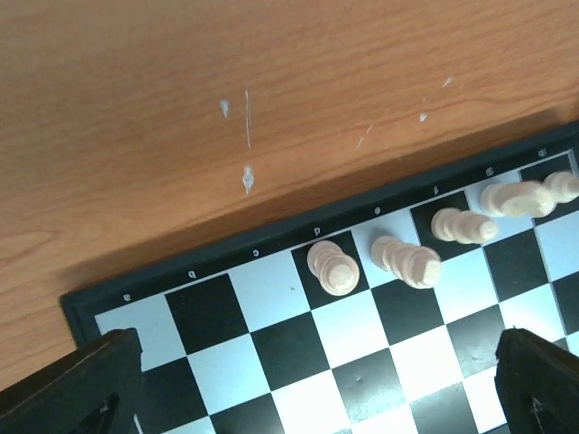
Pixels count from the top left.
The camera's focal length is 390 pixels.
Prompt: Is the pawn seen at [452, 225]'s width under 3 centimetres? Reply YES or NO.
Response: YES

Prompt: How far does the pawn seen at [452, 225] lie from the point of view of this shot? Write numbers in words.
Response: eighteen centimetres

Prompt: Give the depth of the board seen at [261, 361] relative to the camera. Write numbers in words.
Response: nineteen centimetres

